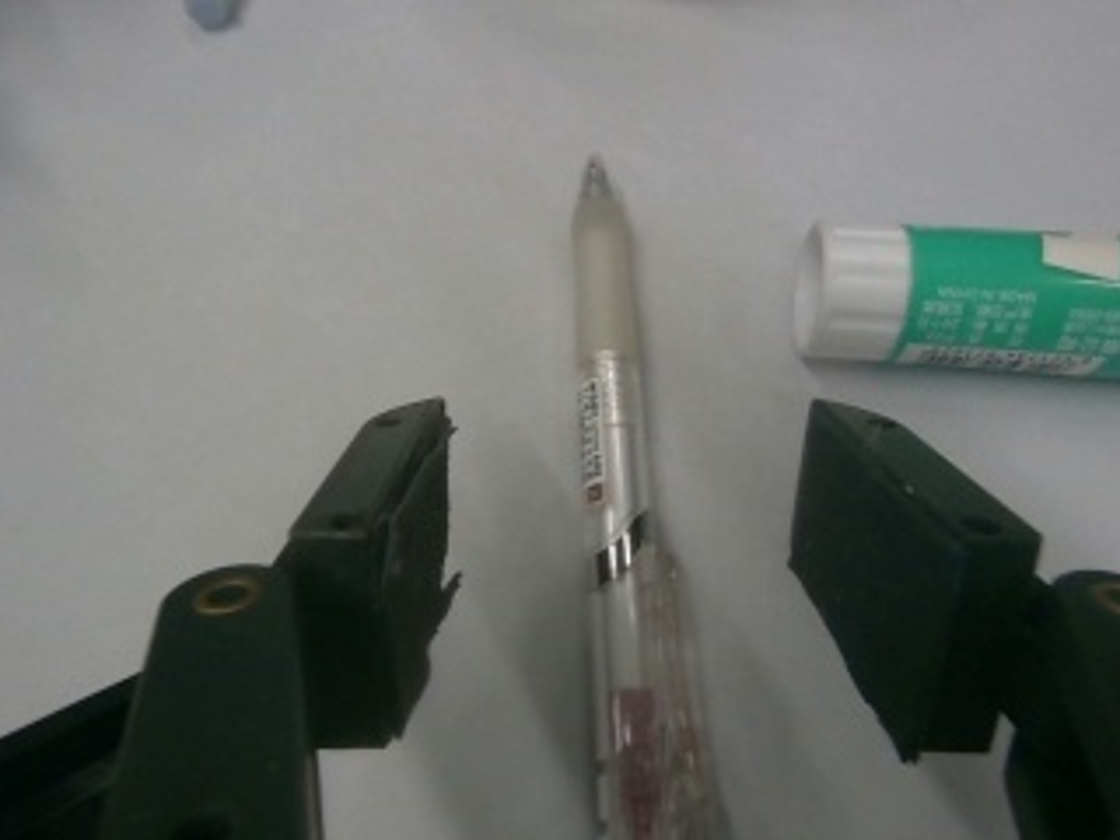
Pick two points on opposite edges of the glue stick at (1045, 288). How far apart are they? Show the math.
Actual size ~ 2.4 cm
Opposite edges: (1041, 372), (1049, 233)
Size in pixels = sqrt((1049 - 1041)**2 + (372 - 233)**2) = 139 px
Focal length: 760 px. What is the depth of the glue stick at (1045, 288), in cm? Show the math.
Distance from the camera = focal length * actual size / size in pixels = 760 * 2.4 / 139 = 13.1 cm
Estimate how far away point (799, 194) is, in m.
0.169
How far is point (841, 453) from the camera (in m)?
0.088
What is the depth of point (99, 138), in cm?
19.1
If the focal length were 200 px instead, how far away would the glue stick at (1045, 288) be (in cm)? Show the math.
Distance from the camera = focal length * actual size / size in pixels = 200 * 2.4 / 139 = 3.5 cm
